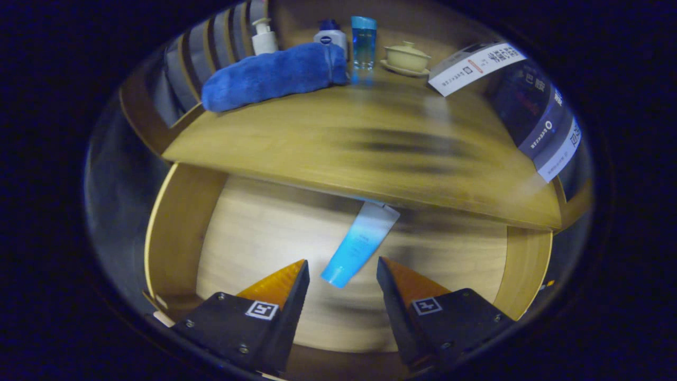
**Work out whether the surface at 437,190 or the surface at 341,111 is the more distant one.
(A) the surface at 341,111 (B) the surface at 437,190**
A

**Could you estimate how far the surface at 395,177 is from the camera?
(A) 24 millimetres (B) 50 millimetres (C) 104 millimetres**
C

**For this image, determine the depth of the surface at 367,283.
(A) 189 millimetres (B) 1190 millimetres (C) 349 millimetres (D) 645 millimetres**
A

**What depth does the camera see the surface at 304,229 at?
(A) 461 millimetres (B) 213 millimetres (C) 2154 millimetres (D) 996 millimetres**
B

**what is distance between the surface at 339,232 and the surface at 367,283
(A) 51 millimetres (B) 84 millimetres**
B

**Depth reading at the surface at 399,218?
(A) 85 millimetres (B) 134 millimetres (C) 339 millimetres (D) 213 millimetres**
D

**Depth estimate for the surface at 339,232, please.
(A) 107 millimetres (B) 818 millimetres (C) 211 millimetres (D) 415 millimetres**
C

